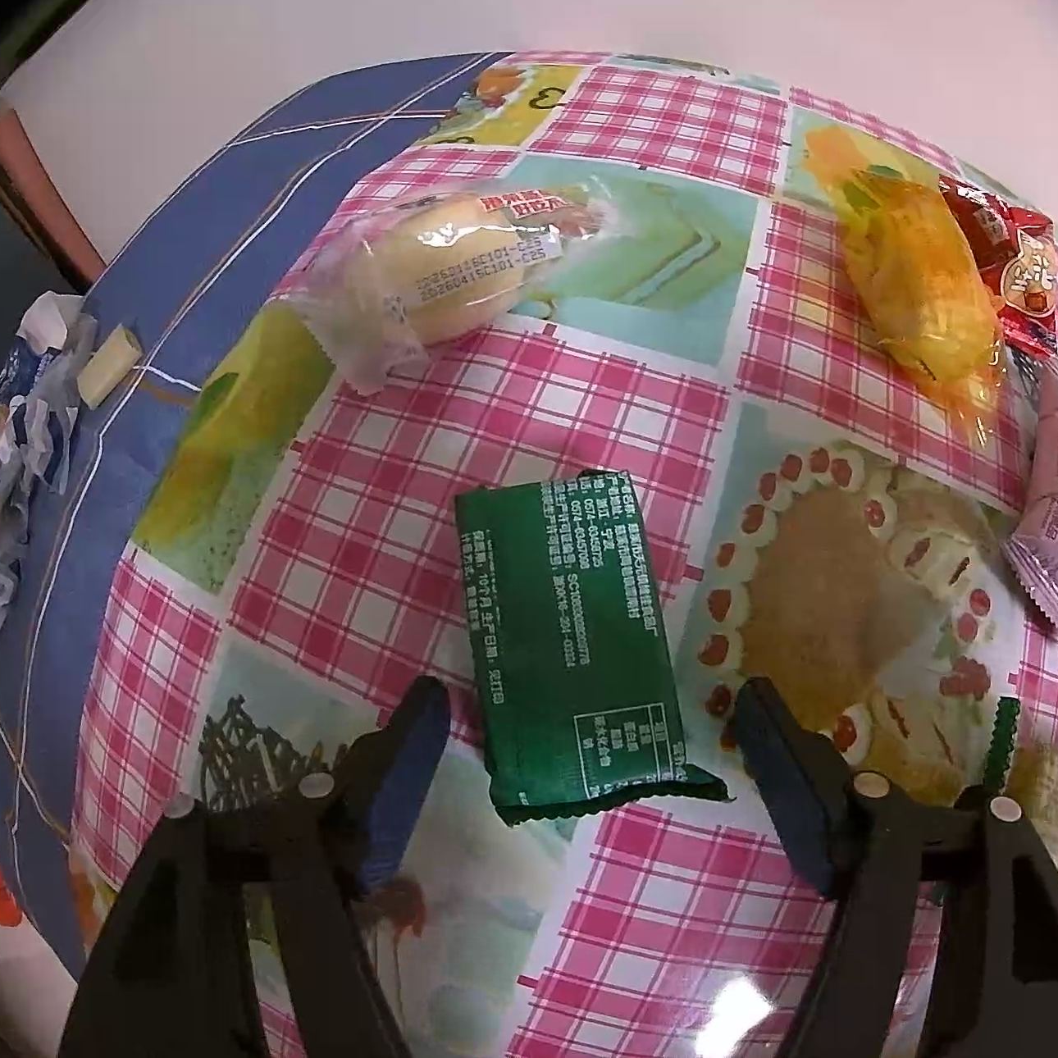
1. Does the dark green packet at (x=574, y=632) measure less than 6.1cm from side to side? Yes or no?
Yes.
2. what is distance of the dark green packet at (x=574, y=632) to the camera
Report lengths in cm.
10.3cm or so.
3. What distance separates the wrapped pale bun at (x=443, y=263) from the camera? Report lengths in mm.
Roughly 113mm from the viewpoint.
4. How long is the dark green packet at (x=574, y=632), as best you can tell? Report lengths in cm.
It comes to about 7.1cm.
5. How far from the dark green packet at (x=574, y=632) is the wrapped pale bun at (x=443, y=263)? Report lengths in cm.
Just about 9.9cm.
